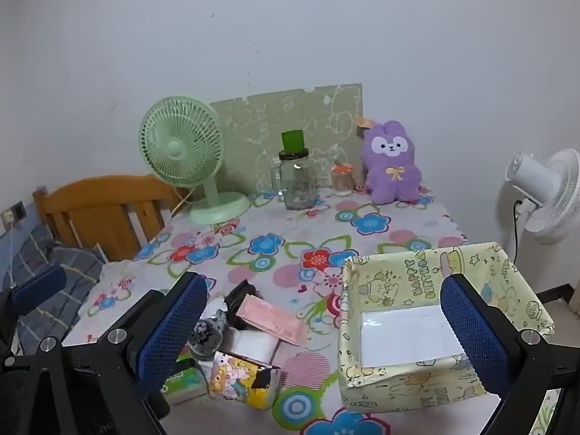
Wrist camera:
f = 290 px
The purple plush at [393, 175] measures 120 mm across.
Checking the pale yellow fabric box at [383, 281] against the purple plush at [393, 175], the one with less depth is the pale yellow fabric box.
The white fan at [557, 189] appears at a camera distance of 579 mm.
